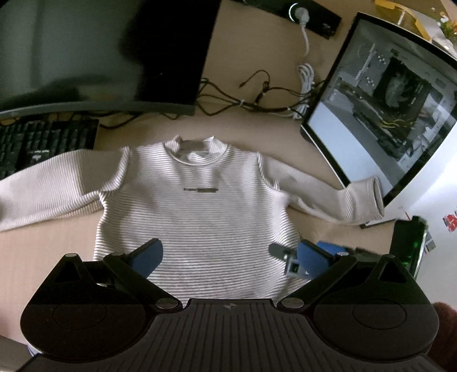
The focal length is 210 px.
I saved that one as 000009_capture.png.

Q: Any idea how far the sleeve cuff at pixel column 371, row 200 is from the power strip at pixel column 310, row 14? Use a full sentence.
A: The distance of the sleeve cuff at pixel column 371, row 200 from the power strip at pixel column 310, row 14 is about 0.476 m.
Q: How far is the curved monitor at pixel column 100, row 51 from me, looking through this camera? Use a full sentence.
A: The curved monitor at pixel column 100, row 51 lies at roughly 0.221 m from the camera.
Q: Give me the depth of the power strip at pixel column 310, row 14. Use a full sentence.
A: In this image, the depth of the power strip at pixel column 310, row 14 is roughly 0.383 m.
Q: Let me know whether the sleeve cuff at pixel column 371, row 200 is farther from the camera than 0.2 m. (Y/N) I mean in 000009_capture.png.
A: Y
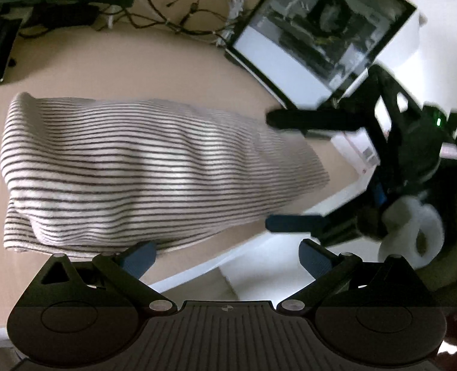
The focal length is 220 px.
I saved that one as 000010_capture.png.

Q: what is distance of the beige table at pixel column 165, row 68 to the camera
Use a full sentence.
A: From where the picture was taken, the beige table at pixel column 165, row 68 is about 0.316 m away.
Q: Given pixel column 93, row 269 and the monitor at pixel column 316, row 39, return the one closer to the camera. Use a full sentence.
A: Of the two, pixel column 93, row 269 and the monitor at pixel column 316, row 39, the one nearest the camera is pixel column 93, row 269.
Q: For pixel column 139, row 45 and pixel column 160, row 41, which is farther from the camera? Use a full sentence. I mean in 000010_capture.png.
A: Looking at pixel column 139, row 45 and pixel column 160, row 41, the one further back is pixel column 160, row 41.
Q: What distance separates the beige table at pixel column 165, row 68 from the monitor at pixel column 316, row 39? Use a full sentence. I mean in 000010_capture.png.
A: The 3D distance between the beige table at pixel column 165, row 68 and the monitor at pixel column 316, row 39 comes to 0.331 m.
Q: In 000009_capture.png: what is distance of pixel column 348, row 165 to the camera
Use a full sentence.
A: The z-distance from the camera to pixel column 348, row 165 is 0.453 m.
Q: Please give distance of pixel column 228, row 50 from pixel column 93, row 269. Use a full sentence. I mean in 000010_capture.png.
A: The real-world distance between pixel column 228, row 50 and pixel column 93, row 269 is approximately 0.630 m.
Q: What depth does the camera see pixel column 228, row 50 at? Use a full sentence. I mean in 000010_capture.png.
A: Seen from the camera, pixel column 228, row 50 lies at a depth of 0.548 m.
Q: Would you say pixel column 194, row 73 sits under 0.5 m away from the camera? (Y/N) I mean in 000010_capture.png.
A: Y
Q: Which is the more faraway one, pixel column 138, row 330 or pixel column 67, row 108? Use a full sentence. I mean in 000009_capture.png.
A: Measured from the camera, the farther of pixel column 138, row 330 and pixel column 67, row 108 is pixel column 67, row 108.
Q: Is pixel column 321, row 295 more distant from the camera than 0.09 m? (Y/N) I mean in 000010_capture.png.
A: N
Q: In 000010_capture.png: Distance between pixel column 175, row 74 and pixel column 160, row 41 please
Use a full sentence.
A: The Euclidean distance from pixel column 175, row 74 to pixel column 160, row 41 measures 0.151 m.
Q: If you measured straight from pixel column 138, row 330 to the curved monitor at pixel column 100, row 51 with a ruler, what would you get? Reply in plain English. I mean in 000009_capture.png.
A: Straight-line distance, pixel column 138, row 330 to the curved monitor at pixel column 100, row 51: 0.341 m.
